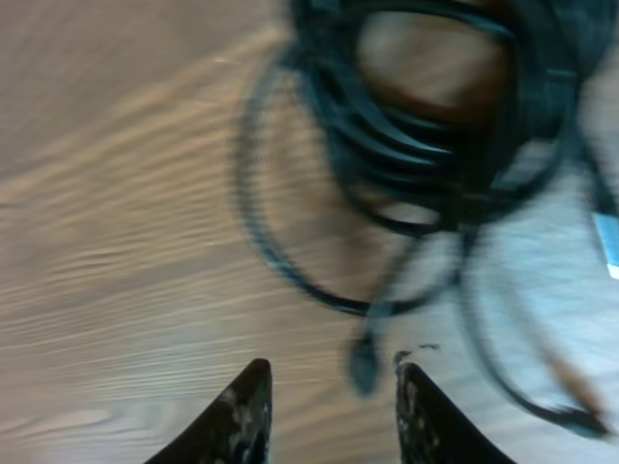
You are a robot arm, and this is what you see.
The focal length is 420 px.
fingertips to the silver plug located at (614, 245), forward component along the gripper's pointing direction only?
0.059 meters
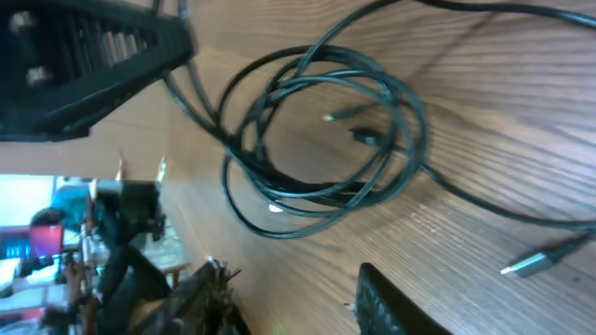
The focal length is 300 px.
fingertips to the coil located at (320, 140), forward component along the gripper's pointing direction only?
0.253 meters
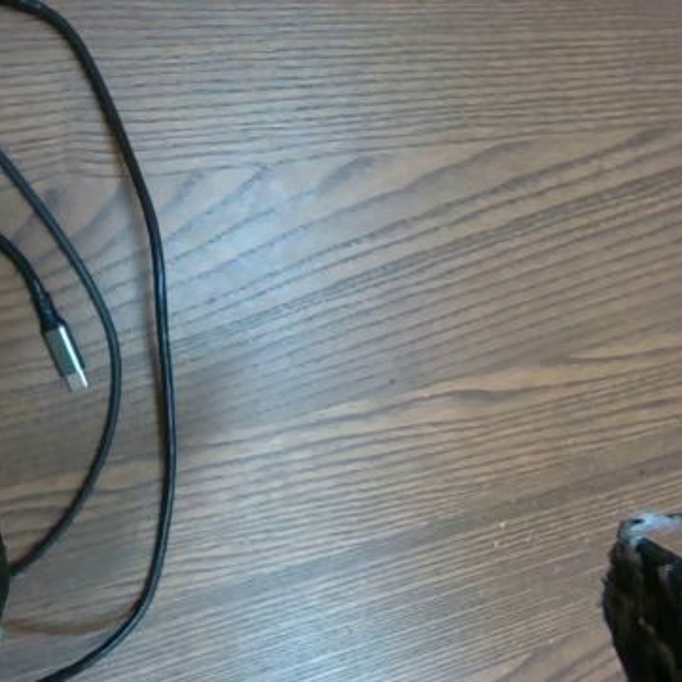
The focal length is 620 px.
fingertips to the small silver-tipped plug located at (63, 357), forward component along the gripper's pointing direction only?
0.160 meters
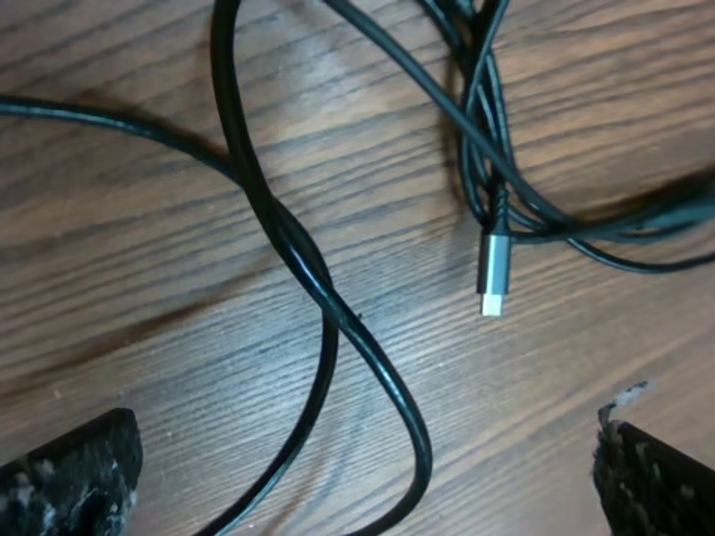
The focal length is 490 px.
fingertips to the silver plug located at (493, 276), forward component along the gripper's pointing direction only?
0.081 meters
